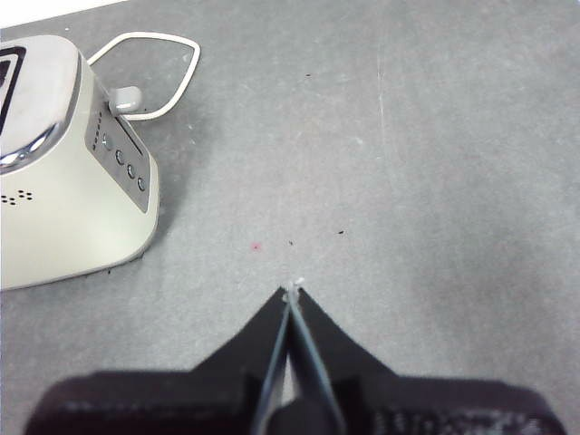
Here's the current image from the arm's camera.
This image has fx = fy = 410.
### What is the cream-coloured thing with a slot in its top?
A toaster.

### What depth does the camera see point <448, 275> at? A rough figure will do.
38 cm

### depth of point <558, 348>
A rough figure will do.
34 cm

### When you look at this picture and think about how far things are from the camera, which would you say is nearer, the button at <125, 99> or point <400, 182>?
The button at <125, 99>

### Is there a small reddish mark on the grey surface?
Yes, there is a small reddish mark on it.

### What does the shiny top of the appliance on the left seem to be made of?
It seems to be made of polished metal.

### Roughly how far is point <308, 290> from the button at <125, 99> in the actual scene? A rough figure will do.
24 cm

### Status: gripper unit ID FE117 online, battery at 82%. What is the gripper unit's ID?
FE117

